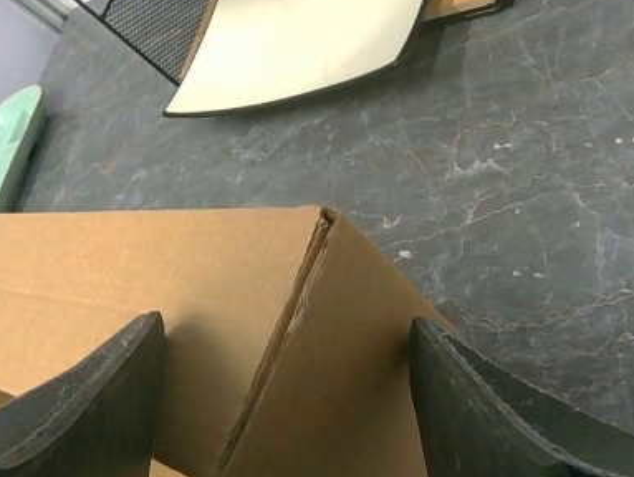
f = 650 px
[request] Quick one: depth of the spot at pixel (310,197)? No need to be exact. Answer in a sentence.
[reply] Its depth is about 41 cm.
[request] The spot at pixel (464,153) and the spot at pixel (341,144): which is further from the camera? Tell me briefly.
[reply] The spot at pixel (341,144), by depth.
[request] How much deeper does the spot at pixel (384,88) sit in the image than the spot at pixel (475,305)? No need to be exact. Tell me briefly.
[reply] Looks like 10 cm.
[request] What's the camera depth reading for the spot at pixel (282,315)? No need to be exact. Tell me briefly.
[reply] About 13 cm.
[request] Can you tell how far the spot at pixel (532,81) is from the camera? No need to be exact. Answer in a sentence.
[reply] The spot at pixel (532,81) sits about 35 cm away.
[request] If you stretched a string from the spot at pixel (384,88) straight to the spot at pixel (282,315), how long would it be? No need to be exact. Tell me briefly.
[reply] Looks like 31 cm.
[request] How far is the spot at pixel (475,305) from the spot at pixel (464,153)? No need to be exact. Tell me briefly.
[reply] 9 cm
